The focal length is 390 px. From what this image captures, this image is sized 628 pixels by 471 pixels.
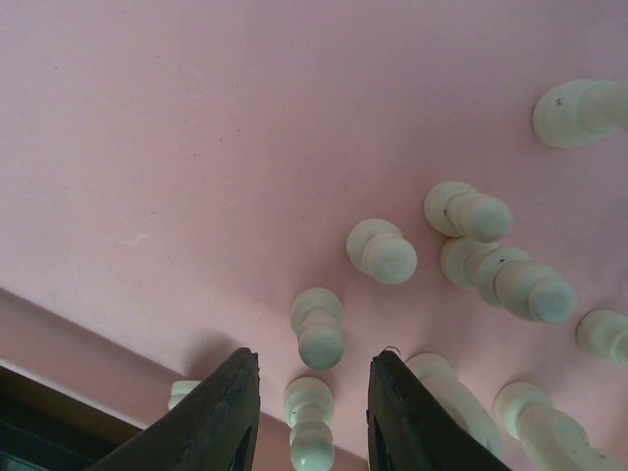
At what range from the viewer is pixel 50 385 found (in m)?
0.102

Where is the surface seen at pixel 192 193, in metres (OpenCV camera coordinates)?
(-0.034, -0.012, 0.108)

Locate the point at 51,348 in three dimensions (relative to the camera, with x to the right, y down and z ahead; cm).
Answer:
(-7.5, 3.2, 10.8)

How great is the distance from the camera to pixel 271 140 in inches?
4.22

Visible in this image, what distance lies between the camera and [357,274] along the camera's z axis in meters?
0.115

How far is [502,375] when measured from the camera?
12.3 centimetres

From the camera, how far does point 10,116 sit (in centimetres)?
10.2

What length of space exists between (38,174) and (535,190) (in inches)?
5.60

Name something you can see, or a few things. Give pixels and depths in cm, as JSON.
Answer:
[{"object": "pink tray", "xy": [147, 147], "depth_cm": 10.6}]

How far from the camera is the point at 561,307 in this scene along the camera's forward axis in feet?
0.246

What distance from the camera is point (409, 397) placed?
0.067 metres

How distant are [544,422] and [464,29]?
0.112 meters

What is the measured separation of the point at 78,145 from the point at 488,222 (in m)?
0.108

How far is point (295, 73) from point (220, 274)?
2.38 inches

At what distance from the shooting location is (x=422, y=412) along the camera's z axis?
6.2 cm
